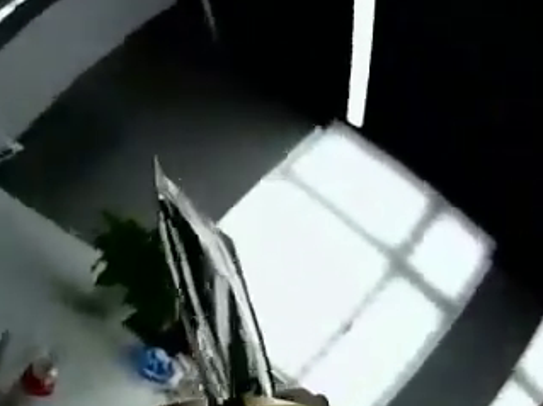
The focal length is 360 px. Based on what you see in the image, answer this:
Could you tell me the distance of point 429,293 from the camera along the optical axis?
88.25 inches

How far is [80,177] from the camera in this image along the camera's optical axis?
273.7 cm

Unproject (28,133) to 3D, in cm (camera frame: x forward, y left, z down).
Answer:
(295.5, 237.8, -77.4)

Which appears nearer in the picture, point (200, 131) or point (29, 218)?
point (29, 218)

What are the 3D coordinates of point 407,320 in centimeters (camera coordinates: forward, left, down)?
(218.8, -92.8, 74.4)

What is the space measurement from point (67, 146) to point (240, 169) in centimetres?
162.6

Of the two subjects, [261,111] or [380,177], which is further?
[261,111]

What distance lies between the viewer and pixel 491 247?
230.3 cm

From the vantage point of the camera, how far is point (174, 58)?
3.24m

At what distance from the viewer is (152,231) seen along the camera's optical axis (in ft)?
3.46

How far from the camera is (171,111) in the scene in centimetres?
296.3

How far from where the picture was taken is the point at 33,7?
1991 millimetres

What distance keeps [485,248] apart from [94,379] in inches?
102.12

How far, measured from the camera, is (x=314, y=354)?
217.2cm

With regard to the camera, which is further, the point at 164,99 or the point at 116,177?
the point at 164,99

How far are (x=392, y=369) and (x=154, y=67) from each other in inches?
128.84

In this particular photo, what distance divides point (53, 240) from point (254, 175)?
172.8 centimetres
